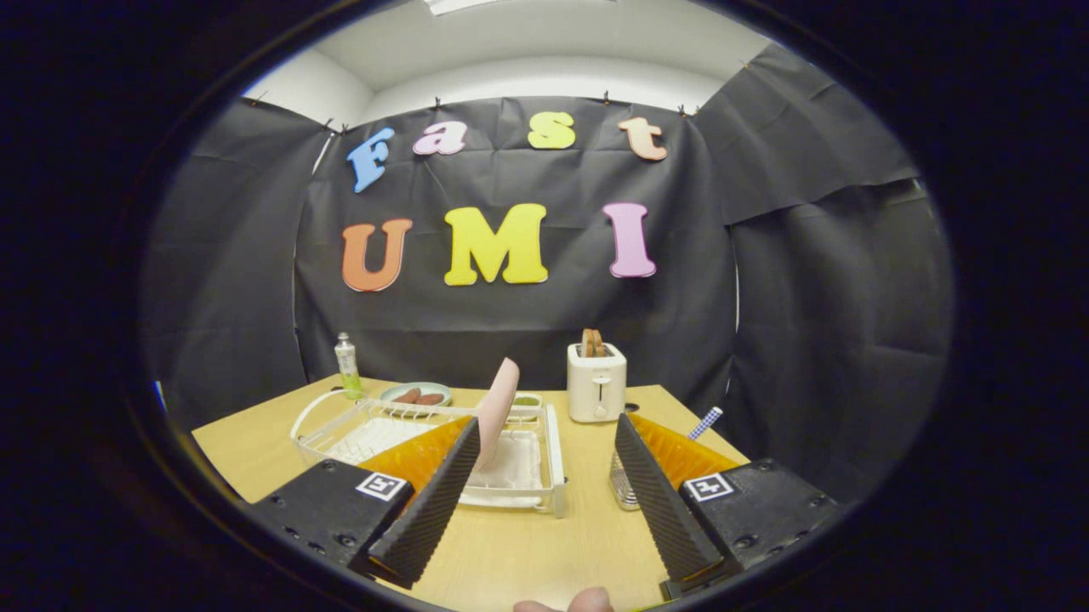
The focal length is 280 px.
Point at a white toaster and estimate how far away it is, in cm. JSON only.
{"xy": [595, 375], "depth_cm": 55.3}
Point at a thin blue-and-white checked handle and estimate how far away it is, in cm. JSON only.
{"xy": [716, 410], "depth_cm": 26.9}
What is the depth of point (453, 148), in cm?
81.6
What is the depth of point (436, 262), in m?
0.862
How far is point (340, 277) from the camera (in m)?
0.799
